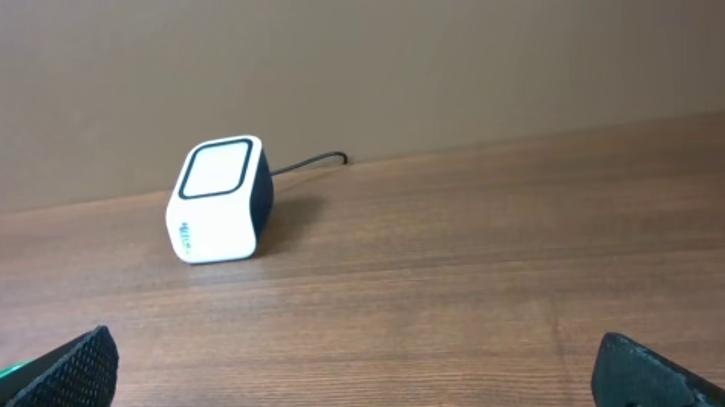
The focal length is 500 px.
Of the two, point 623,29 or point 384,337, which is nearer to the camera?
point 384,337

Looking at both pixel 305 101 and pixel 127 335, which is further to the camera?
pixel 305 101

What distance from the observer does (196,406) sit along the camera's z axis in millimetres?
345

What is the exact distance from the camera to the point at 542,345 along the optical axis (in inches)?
13.05

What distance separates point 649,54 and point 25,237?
2.646 ft

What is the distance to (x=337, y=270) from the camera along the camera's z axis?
45.3 centimetres

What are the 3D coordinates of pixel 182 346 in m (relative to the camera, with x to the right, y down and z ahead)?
(-0.144, 0.114, 0.402)

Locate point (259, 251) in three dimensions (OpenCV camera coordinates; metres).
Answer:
(-0.105, 0.048, 0.507)

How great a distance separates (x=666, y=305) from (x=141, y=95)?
0.608m

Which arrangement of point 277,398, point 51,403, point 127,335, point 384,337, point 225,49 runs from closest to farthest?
1. point 51,403
2. point 277,398
3. point 384,337
4. point 127,335
5. point 225,49

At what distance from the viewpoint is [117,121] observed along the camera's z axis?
655mm

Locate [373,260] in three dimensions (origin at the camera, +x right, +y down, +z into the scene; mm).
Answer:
(10, 51, 454)

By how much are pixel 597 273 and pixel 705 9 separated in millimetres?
346

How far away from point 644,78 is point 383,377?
45.9 centimetres

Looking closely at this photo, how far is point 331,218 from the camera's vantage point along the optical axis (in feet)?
1.765

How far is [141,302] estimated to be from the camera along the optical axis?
0.469 m

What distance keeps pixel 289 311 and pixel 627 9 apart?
468 millimetres

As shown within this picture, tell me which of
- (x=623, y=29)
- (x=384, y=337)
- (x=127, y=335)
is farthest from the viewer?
(x=623, y=29)

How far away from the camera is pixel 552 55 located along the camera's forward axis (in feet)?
1.825

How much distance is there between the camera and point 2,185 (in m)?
0.728

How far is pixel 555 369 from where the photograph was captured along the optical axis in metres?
0.313

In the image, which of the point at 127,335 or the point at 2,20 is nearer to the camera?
the point at 127,335

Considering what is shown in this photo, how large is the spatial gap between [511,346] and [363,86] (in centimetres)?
36.6
